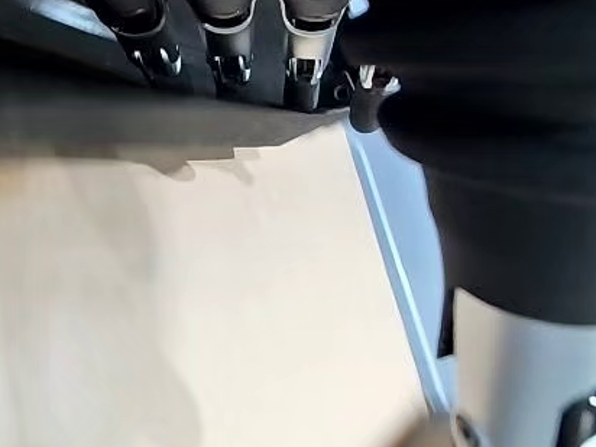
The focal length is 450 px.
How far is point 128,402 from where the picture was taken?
0.427 feet

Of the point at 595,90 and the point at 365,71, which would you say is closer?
the point at 595,90

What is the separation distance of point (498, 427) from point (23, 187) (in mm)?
122

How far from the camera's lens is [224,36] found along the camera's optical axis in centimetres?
13.0

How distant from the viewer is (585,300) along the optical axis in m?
0.063

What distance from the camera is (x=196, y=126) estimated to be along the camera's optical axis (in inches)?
6.42

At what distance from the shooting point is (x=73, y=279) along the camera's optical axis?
12.3 cm

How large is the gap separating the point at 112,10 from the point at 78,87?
0.121 feet

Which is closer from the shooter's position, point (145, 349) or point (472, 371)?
point (472, 371)

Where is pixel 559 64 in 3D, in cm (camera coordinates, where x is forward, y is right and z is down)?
(5.1, 2.7, -1.6)

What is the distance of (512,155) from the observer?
0.190 ft

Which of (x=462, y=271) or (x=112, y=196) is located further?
(x=112, y=196)

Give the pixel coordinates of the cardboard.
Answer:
[155,336]

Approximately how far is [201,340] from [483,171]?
4.81 inches

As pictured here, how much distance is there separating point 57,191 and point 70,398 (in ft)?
0.189

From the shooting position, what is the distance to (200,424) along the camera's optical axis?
0.493 ft

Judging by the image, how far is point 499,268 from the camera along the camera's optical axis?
0.067m

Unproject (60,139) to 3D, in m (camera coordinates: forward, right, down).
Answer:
(0.128, -0.070, -0.025)
